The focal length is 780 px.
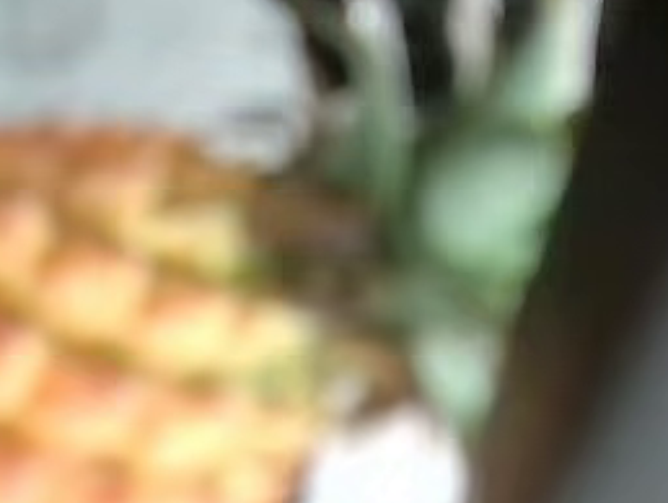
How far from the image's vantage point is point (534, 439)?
2.85 inches

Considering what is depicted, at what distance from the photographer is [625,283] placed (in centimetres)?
5.7

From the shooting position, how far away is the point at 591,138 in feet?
0.19

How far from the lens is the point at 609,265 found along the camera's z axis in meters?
0.06

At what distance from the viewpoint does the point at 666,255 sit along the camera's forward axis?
0.174 ft

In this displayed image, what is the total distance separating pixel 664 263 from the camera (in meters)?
0.05

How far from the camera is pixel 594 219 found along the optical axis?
0.195ft

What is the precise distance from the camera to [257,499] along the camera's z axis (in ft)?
0.43
